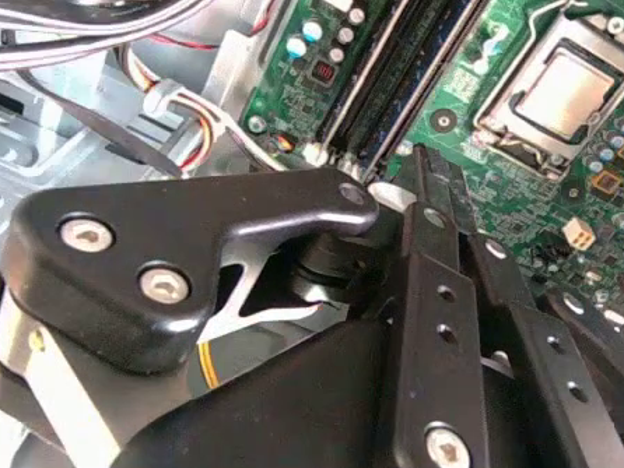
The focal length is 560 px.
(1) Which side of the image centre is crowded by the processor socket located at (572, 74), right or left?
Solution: right
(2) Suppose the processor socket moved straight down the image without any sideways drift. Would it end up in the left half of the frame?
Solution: no
